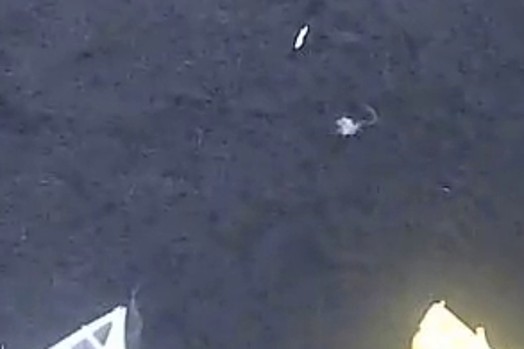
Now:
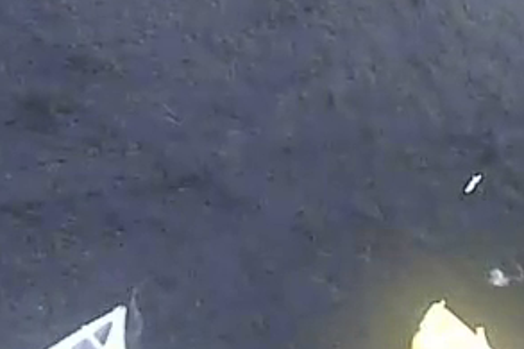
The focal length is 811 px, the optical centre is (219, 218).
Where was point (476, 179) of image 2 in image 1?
[303, 32]
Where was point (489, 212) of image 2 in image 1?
[326, 61]
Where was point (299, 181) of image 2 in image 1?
[109, 83]
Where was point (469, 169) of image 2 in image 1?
[295, 23]
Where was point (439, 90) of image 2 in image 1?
out of view
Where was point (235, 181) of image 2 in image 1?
[35, 101]
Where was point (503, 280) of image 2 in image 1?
[357, 127]
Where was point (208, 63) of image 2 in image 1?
out of view
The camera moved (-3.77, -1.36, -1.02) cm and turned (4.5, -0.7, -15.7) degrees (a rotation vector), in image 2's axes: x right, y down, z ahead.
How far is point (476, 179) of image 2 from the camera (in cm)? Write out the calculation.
Same point in image 1: (303, 32)
Lens distortion: small
With the camera's turn undone = (303, 32) rotated by (-4.5, 0.7, 15.7) degrees = (350, 127)
Disparity in x = 350 − 476 = -126 px
Pixels from centre = 350 − 219 = 131 px
Depth = (focal length × move right − pixels from centre × move ahead) / disparity = (811 × (-3.77) − 131 × (-1.02)) / (-126) = (-3057.47 − (-133.62)) / (-126) = -2923.85 / (-126) = 23.2 cm
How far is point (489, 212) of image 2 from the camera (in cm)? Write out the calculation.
Same point in image 1: (326, 61)
Lens distortion: small
With the camera's turn undone = (326, 61) rotated by (-4.5, 0.7, 15.7) degrees = (364, 161)
Disparity in x = 364 − 489 = -125 px
Pixels from centre = 364 − 219 = 145 px
Depth = (focal length × move right − pixels from centre × move ahead) / disparity = (811 × (-3.77) − 145 × (-1.02)) / (-125) = (-3057.47 − (-147.9)) / (-125) = -2909.57 / (-125) = 23.3 cm
